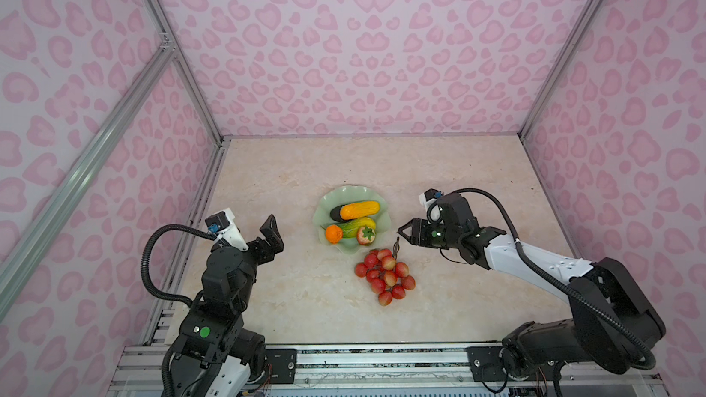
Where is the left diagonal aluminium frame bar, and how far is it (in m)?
(165, 52), 0.904 m
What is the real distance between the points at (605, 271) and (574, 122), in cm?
67.8
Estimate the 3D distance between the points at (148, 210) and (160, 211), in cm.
5.1
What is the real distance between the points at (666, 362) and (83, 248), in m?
1.301
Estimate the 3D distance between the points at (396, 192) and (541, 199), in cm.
47.6
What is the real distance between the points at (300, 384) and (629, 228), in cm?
89.9
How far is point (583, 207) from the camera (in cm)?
97.4
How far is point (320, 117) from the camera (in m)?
1.206
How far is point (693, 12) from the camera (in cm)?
65.0
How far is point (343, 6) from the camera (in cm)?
91.2
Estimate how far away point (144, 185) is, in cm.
87.3
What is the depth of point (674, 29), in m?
0.695
